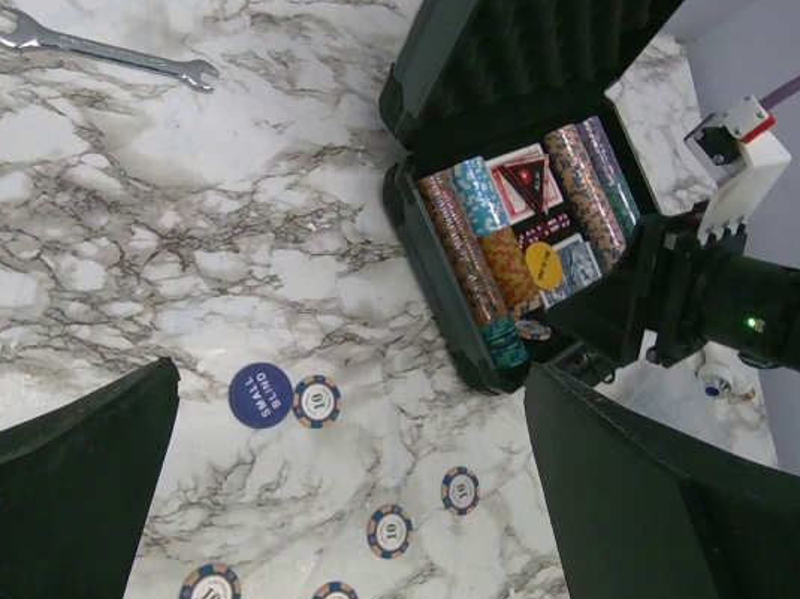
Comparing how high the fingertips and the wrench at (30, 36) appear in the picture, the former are lower.
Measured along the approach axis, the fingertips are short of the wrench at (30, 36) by 31.2 centimeters.
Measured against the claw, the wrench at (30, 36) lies left.
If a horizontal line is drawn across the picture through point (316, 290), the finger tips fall below it.
